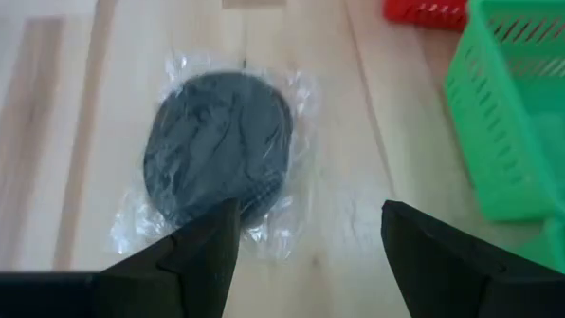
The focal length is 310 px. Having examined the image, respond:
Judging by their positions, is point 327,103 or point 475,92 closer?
point 475,92

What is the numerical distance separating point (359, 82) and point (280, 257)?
0.119 meters

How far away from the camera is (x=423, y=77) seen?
0.200 metres

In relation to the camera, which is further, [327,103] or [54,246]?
[327,103]

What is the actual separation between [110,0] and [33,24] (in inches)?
2.02

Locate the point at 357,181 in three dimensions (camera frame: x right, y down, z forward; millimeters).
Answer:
(42, 13, 171)

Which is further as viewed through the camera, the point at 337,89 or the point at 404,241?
the point at 337,89

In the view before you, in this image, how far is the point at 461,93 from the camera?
171 millimetres

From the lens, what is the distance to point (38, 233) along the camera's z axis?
0.503ft

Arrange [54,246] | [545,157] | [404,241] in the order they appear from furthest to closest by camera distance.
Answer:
1. [545,157]
2. [54,246]
3. [404,241]

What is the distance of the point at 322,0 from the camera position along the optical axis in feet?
0.728

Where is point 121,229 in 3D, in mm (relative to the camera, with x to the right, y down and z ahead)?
(-82, 36, 156)

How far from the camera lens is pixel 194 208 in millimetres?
154

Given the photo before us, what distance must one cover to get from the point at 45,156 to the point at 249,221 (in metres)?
0.120

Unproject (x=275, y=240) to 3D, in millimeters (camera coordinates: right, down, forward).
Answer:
(-4, 42, 157)

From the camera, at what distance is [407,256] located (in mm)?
87

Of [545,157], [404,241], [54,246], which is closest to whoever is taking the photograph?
[404,241]

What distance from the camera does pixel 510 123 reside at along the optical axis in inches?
5.01

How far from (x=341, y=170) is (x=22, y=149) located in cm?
17.9

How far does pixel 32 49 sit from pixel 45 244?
0.128 m

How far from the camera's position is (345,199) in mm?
167

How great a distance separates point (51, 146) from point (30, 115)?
1.04 inches

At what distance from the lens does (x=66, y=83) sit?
7.36 inches
